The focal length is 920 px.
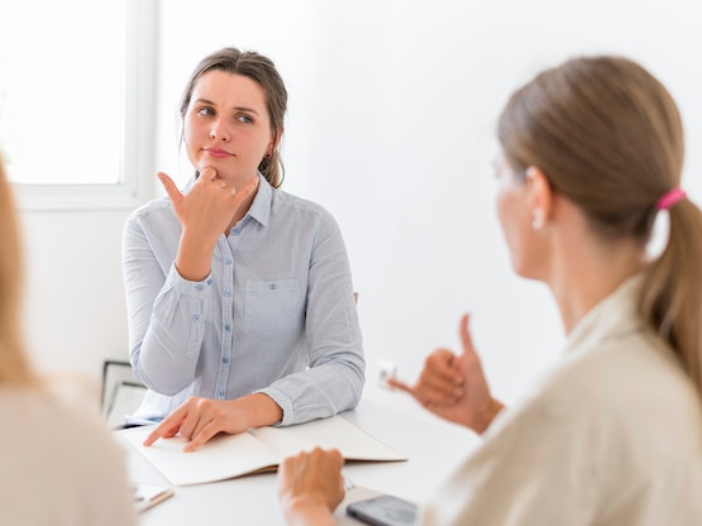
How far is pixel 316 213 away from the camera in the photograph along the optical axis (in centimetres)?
198

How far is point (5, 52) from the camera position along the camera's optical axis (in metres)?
3.53

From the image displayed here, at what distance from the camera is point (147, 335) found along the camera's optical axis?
174 centimetres

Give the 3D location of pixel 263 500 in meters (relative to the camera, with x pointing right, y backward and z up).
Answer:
(-0.12, -1.29, -0.33)

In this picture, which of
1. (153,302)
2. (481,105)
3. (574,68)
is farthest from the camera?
(481,105)

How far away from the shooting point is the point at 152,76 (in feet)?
12.7

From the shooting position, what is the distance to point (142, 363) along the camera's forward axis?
176 centimetres

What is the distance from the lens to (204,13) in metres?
3.61

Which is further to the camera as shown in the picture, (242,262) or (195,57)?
(195,57)

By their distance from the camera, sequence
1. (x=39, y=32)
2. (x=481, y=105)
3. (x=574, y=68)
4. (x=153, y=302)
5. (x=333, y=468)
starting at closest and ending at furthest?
(x=574, y=68)
(x=333, y=468)
(x=153, y=302)
(x=481, y=105)
(x=39, y=32)

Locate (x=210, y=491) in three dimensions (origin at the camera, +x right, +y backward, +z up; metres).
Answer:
(-0.20, -1.30, -0.32)

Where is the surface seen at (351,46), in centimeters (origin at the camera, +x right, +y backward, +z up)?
(0, -302, 71)

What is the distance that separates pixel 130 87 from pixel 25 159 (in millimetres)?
529

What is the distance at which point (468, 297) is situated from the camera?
8.81 ft

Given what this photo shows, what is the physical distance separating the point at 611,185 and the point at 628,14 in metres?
1.38

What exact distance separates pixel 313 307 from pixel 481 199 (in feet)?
2.99

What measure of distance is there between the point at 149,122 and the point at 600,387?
3.32m

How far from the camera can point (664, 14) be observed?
6.90ft

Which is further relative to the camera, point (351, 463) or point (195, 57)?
point (195, 57)

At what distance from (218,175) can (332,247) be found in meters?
0.28

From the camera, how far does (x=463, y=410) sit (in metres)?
1.33

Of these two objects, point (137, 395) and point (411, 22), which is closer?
point (411, 22)

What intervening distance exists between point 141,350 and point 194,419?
1.08 feet
